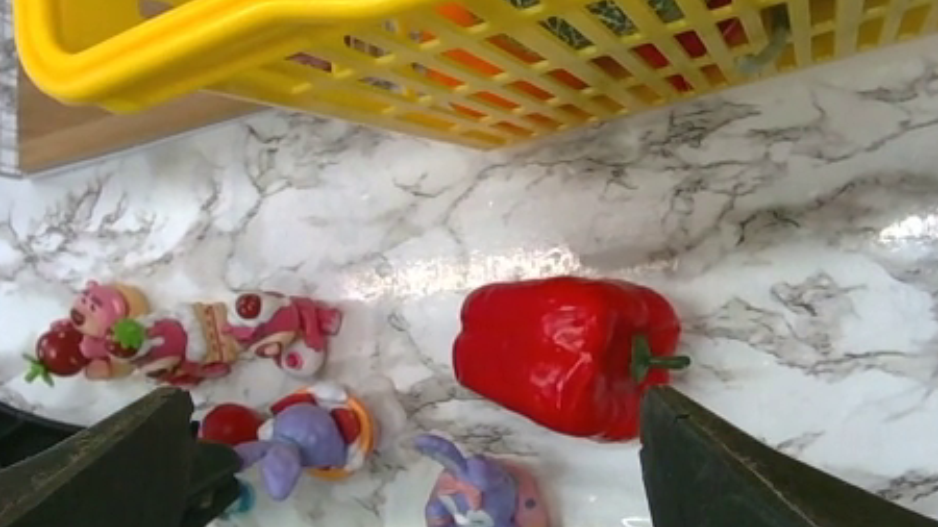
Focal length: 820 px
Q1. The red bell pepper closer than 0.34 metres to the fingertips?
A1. Yes

